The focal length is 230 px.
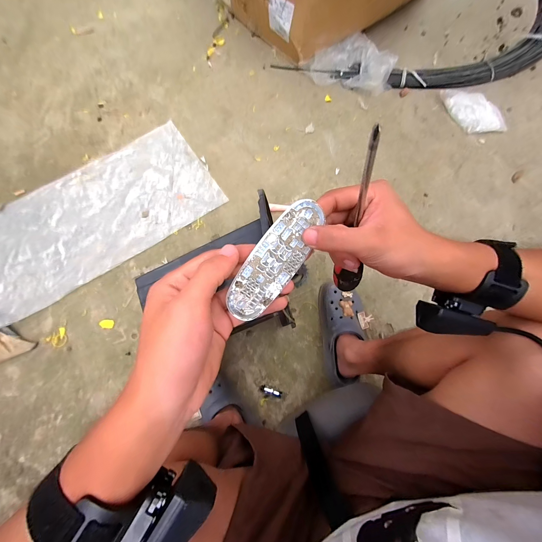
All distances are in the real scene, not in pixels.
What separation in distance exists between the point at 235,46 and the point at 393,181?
2.580ft

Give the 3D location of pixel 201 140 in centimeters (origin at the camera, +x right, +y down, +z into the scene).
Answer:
(-23.4, -43.5, 78.3)

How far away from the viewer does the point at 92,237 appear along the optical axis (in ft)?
2.248

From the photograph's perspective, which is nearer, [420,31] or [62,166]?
[62,166]

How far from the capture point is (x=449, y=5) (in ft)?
3.152

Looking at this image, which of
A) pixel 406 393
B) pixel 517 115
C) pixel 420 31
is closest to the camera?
pixel 406 393

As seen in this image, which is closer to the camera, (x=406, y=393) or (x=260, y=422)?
(x=406, y=393)

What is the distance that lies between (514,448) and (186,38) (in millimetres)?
1389

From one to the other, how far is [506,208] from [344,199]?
890 millimetres

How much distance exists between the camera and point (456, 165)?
78.5cm

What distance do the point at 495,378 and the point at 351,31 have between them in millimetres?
1119

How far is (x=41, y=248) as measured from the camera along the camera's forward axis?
0.673 m

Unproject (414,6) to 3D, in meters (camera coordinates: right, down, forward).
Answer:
(0.588, -1.080, 0.957)

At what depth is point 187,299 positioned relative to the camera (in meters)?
0.147

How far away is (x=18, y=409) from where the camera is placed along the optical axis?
1.865ft

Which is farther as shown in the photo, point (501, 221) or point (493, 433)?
point (501, 221)

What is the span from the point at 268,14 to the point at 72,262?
102.8 centimetres

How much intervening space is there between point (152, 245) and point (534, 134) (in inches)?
52.83

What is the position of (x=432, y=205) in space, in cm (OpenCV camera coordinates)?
(51.1, -20.8, 73.9)

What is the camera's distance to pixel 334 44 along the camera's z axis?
84.3 centimetres

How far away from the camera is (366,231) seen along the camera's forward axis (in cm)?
18.6

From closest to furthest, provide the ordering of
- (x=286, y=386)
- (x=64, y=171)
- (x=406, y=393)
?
(x=406, y=393) < (x=286, y=386) < (x=64, y=171)

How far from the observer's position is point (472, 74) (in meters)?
0.838
